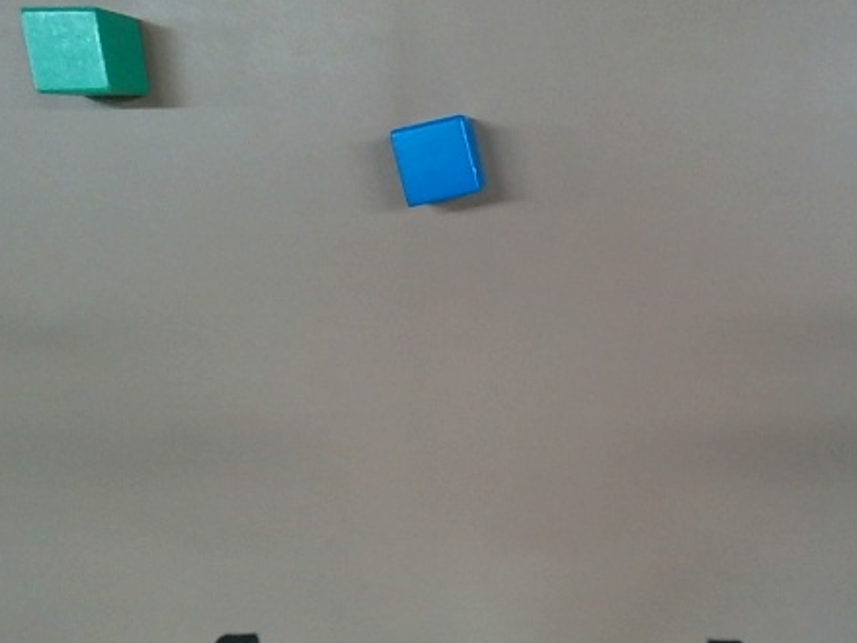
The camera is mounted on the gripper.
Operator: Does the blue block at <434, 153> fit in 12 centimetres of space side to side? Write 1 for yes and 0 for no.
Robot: 1
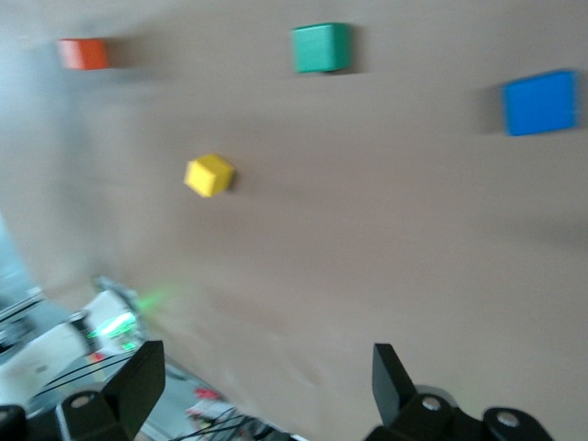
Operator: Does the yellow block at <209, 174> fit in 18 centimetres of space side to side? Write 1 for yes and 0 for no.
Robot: 1
